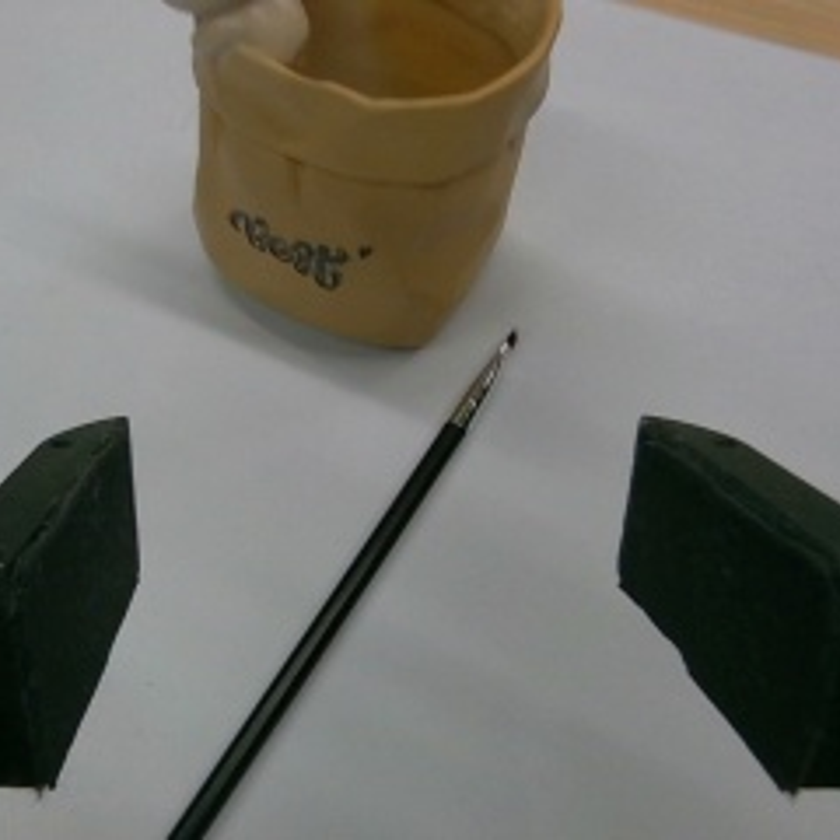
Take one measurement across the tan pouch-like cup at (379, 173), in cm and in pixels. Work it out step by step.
Actual size ≈ 7.3 cm
Endpoints: (201, 173), (512, 173)
Size in the image = 512 − 201 = 311 px
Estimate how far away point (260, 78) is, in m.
0.149
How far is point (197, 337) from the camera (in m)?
0.209
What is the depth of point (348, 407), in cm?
19.6
